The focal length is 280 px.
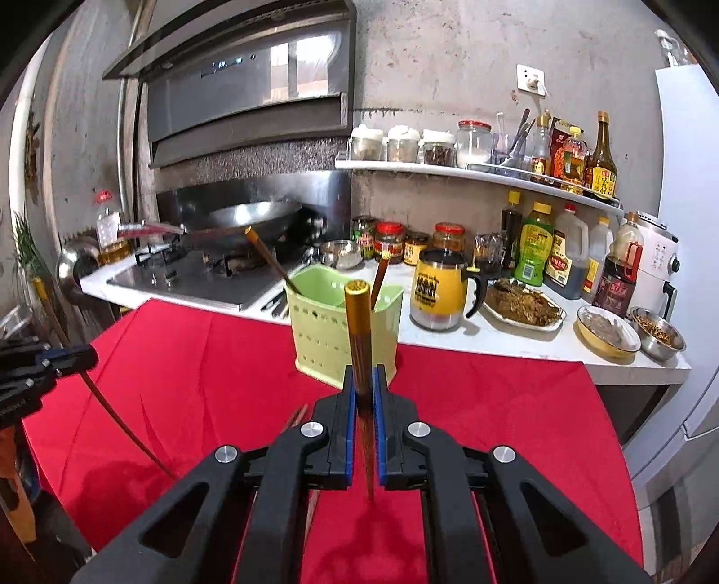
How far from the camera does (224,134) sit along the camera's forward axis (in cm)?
72.4

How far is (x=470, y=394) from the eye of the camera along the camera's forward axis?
0.35 m

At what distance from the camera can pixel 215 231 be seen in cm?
54.0

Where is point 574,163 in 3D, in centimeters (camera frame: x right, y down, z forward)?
(54.9, -37.3, 48.6)

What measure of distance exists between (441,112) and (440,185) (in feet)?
0.72

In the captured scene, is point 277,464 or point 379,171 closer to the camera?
point 277,464

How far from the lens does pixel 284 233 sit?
0.69 metres

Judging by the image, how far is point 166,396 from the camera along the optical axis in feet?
1.05

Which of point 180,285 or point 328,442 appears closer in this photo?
point 328,442

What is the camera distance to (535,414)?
308 mm

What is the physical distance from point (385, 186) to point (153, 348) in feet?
2.36

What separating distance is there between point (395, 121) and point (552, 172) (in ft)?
1.49

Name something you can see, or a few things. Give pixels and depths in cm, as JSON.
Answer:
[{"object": "yellow mug", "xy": [438, 292], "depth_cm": 45.0}, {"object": "matching gold-capped wooden chopstick", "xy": [360, 342], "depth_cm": 8.7}]

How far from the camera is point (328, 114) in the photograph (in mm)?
648

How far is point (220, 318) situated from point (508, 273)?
2.463 ft

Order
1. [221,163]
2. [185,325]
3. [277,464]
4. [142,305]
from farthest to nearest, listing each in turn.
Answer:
[221,163] > [142,305] > [185,325] > [277,464]

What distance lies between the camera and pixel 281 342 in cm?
45.1

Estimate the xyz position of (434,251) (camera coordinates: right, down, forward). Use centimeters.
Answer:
(13.1, -10.2, 48.6)
